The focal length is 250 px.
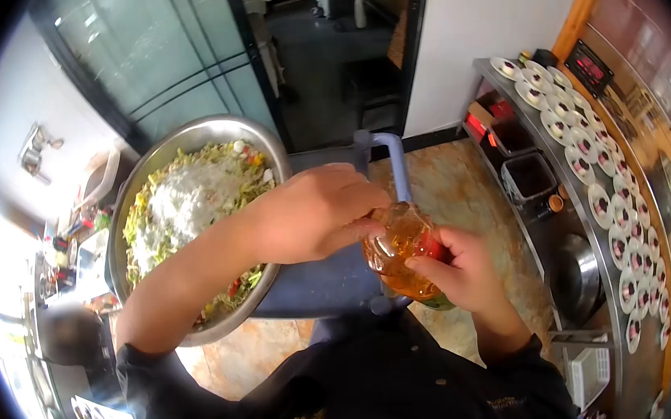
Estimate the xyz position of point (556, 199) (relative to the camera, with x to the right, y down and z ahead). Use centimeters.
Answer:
(148.5, -7.7, 119.4)

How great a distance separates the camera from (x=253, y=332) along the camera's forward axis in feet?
4.937

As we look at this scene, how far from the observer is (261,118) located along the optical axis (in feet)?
4.276

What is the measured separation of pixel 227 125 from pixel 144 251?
0.433m

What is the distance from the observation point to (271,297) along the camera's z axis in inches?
24.42

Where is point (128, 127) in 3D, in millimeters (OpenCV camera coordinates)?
(-1233, -491, 1036)

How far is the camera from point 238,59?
3.285ft

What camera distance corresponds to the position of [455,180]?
180.7 centimetres

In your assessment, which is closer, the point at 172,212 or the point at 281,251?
the point at 281,251

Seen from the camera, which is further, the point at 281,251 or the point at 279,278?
the point at 279,278

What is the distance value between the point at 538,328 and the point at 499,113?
168.9 centimetres

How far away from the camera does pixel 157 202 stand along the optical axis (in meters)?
0.541

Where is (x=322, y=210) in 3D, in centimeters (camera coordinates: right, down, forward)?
(-1.0, 0.1, 19.4)

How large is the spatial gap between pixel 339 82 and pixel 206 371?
2.573m

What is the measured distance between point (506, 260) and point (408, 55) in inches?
61.05

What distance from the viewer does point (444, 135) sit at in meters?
1.982

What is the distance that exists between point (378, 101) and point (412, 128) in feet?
1.092

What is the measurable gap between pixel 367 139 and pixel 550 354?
208.5 cm

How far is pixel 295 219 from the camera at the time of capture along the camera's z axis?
0.650 ft

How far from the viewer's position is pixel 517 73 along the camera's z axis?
108.9cm
